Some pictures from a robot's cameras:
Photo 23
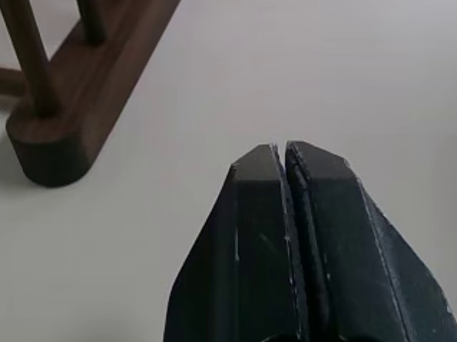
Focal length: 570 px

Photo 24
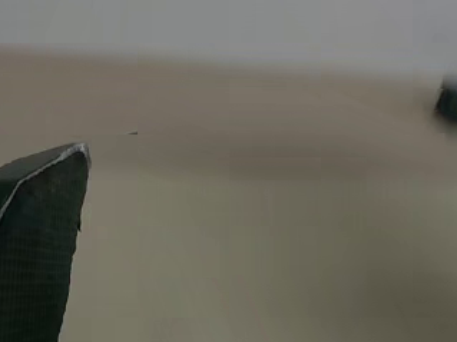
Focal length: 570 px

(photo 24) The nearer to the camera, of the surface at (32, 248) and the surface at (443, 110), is the surface at (32, 248).
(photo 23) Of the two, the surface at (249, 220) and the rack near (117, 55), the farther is the rack near (117, 55).
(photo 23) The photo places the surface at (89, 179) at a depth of 18.3 centimeters.
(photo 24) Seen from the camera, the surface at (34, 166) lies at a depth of 8.2 centimeters.
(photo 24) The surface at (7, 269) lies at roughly 6.9 centimeters from the camera.
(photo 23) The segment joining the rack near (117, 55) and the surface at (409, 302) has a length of 16.2 centimeters.
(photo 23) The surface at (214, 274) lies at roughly 6.8 centimeters from the camera.
